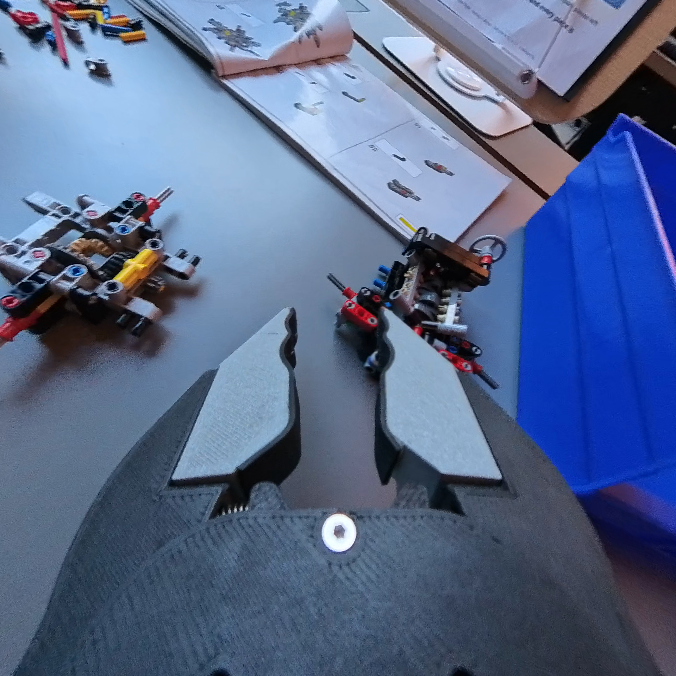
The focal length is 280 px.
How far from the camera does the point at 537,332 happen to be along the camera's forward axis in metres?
0.217

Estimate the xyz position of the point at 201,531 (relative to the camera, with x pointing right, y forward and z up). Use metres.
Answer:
(-0.024, 0.050, -0.034)

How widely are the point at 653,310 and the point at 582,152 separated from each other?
2124 millimetres

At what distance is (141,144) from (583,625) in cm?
30.4

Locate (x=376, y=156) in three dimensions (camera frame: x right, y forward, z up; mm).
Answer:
(38, 279, 179)

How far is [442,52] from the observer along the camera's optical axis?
447 millimetres

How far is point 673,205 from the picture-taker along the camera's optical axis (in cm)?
26.0

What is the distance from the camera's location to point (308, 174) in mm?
247

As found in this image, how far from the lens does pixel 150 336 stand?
153 mm

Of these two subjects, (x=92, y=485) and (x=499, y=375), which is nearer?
(x=92, y=485)

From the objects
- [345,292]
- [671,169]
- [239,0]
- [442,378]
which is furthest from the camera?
[239,0]

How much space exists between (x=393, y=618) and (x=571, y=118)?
17.91 inches

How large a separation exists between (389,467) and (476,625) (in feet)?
0.120

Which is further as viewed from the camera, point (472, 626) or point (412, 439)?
point (412, 439)

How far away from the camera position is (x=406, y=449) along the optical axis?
6.8cm

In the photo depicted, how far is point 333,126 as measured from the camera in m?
0.278

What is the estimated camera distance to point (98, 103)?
212mm

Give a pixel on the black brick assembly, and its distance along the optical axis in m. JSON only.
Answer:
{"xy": [431, 289], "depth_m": 0.188}
